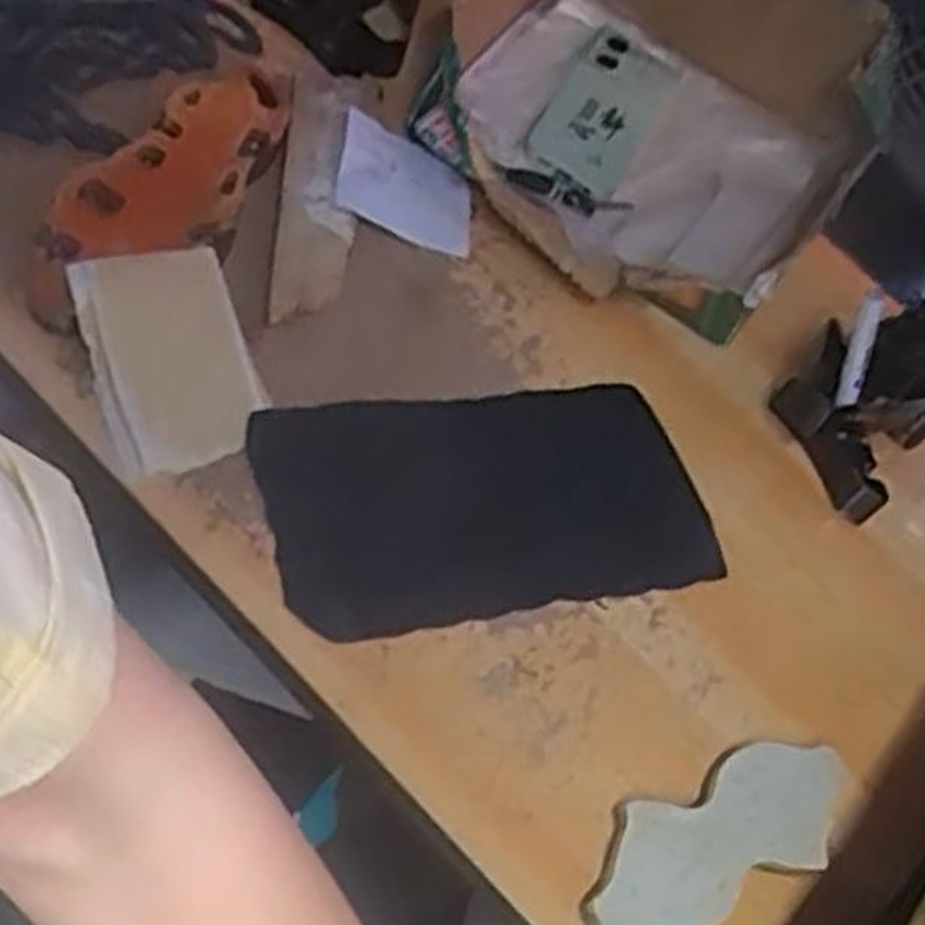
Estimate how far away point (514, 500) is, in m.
0.765
